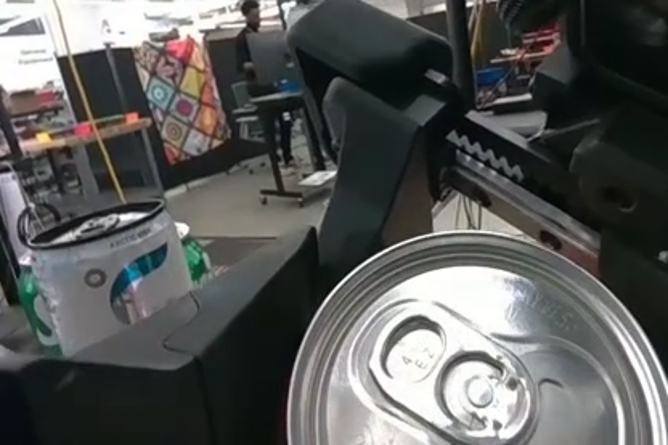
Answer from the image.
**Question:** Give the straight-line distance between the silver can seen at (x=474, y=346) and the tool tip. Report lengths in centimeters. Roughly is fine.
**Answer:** 3 centimetres.

